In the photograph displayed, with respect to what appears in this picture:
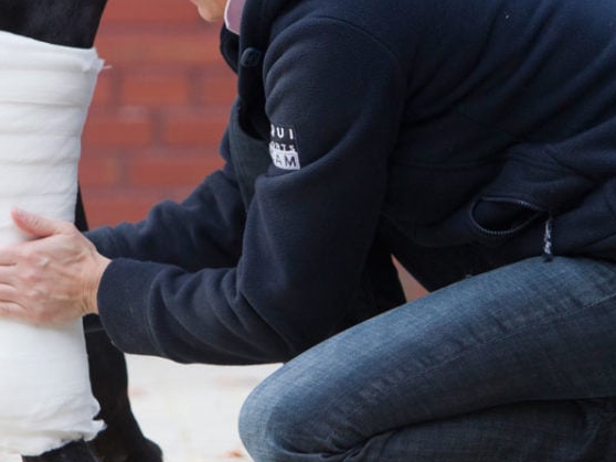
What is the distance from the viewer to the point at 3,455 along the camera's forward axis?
720 centimetres

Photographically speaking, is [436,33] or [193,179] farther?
[193,179]

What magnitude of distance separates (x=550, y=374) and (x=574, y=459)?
195mm

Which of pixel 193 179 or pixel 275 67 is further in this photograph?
pixel 193 179

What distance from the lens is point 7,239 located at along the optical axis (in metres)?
4.87

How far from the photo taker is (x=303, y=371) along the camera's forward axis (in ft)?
15.3

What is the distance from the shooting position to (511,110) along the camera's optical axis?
15.1 ft

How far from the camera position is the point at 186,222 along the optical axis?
5.37 m

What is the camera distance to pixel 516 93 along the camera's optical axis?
459cm

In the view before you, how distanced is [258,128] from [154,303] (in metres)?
0.40

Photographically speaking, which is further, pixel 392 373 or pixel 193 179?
pixel 193 179

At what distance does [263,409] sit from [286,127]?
17.2 inches

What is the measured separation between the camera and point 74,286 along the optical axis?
15.8 feet

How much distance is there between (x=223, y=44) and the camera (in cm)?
501

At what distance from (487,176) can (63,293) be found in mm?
623

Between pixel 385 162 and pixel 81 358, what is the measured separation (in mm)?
663

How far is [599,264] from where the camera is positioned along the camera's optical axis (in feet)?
15.4

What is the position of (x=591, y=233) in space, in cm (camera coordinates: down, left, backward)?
(0, -38, -462)

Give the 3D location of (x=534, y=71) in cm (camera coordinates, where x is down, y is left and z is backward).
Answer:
(-21, -30, -458)

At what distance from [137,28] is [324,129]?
262 inches

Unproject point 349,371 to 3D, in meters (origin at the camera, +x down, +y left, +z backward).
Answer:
(0.19, -0.06, -4.61)
